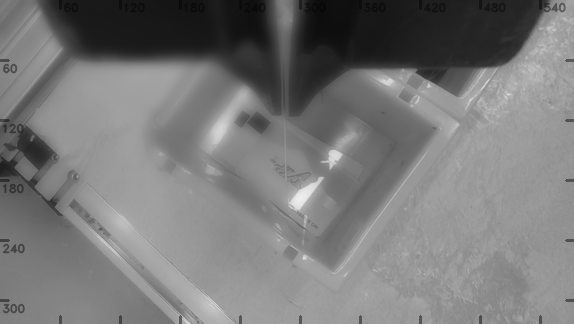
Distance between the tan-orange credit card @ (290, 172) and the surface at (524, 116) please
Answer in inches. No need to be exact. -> 8
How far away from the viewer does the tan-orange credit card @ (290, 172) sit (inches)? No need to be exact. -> 9
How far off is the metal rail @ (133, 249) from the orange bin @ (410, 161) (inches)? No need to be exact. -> 10
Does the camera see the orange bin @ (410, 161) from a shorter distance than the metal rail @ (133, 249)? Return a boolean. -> true
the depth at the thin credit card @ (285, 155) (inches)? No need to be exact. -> 9
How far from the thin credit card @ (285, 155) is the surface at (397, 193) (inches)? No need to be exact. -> 4
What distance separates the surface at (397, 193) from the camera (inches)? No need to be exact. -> 6
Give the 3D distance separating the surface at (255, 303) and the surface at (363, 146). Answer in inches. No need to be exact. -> 6
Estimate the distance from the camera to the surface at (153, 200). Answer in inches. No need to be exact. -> 10
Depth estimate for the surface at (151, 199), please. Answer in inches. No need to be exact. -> 10
